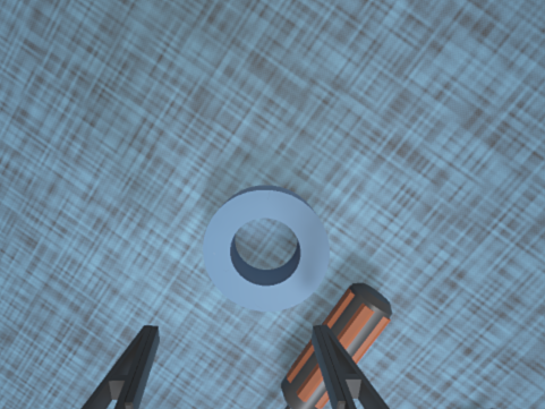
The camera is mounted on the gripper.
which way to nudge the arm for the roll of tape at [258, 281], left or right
Right.
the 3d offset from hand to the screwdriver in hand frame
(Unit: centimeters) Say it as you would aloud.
Five centimetres right, one centimetre down and one centimetre forward.
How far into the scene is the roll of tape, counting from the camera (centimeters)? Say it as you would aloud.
Fourteen centimetres.
